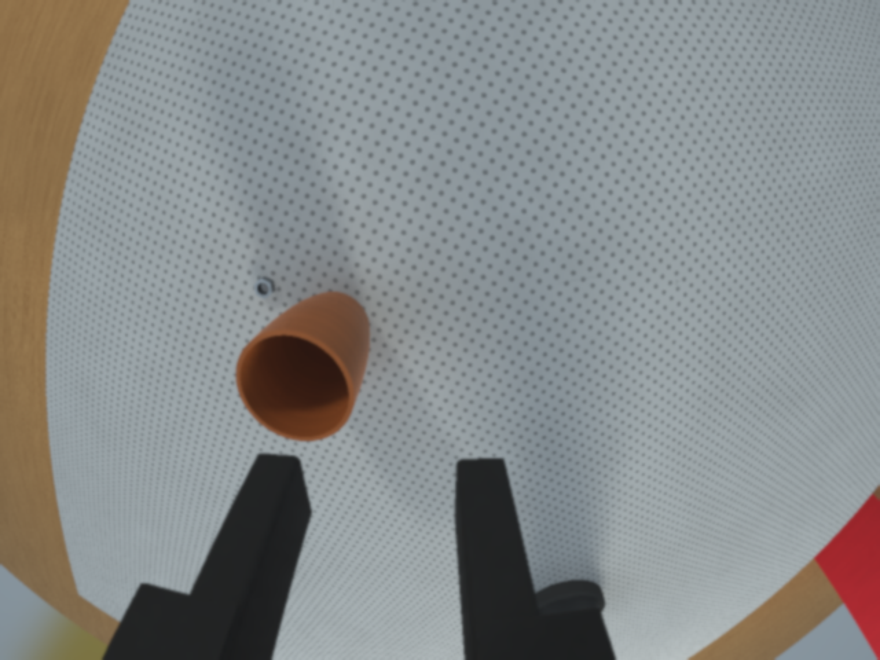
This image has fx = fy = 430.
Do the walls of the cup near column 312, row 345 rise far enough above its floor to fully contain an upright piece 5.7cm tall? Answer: yep
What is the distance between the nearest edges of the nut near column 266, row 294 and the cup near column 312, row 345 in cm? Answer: 2.2cm
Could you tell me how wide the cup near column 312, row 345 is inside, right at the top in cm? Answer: 5.9cm
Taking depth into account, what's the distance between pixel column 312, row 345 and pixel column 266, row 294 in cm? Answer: 4.9cm
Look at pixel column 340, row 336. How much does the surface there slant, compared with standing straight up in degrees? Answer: 1°
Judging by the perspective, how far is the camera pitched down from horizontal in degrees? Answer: 68°
